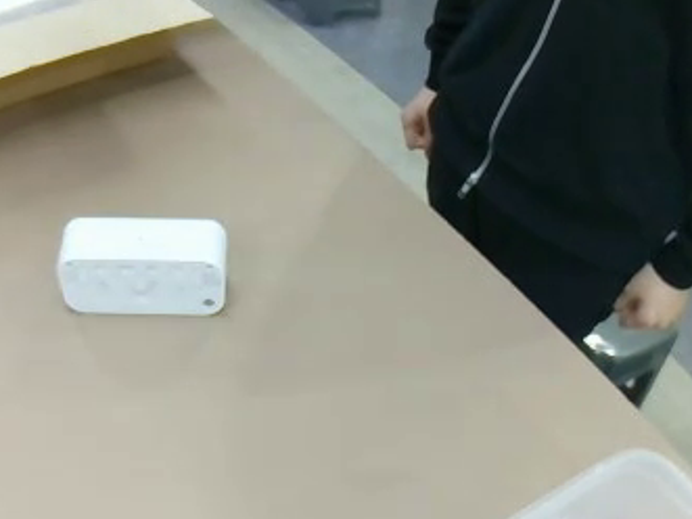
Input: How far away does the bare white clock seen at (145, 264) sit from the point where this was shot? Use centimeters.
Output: 58.1cm.
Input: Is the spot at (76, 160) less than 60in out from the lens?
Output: Yes
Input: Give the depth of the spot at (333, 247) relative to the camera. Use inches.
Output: 28.1in.
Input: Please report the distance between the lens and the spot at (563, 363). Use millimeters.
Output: Looks like 654mm.
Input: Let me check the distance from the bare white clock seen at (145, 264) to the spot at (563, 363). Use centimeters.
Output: approx 36.8cm
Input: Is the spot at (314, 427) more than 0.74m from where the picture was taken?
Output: No
